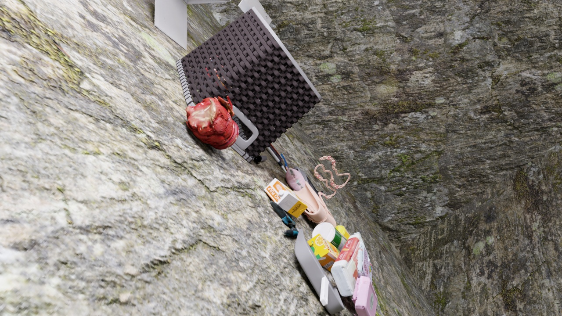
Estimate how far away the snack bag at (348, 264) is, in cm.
101.2
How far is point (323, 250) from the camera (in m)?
0.996
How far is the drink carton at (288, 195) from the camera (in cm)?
100.3
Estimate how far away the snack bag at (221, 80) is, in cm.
124.3
